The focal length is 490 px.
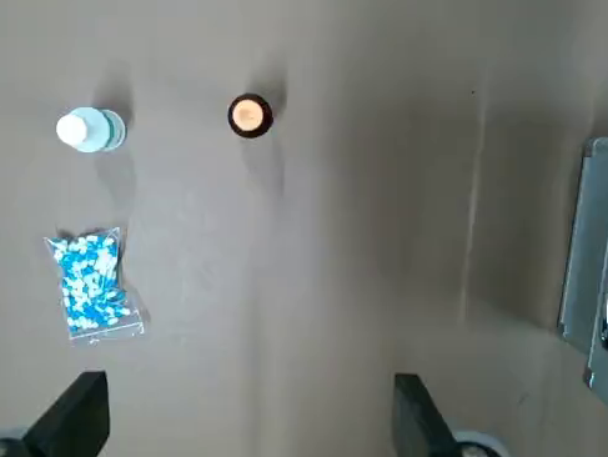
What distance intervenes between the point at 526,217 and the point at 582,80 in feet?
0.548

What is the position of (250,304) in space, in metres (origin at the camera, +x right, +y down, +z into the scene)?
(-0.066, 0.092, 0.592)

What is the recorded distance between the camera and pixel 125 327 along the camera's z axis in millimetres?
585

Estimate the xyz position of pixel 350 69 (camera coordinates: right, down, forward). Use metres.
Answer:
(0.052, -0.179, 0.546)

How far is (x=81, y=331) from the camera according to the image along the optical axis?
0.582 metres

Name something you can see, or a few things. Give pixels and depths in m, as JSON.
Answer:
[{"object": "brown bottle", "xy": [250, 114], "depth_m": 0.456}, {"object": "white bottle", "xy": [90, 130], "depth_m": 0.459}, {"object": "pill bag", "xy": [93, 286], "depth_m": 0.566}]

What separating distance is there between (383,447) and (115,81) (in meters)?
0.561

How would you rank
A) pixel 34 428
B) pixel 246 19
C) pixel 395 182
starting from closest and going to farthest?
pixel 34 428, pixel 246 19, pixel 395 182

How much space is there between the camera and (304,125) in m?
0.555

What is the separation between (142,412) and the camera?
611 mm

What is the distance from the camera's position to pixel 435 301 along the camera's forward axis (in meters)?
0.604

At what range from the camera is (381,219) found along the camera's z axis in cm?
58.1

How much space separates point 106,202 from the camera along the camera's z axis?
0.559 meters

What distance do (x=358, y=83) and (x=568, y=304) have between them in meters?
0.363

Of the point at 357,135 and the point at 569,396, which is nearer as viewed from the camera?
the point at 357,135

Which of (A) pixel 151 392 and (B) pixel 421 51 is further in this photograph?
(A) pixel 151 392

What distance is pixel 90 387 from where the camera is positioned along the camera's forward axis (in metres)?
0.127
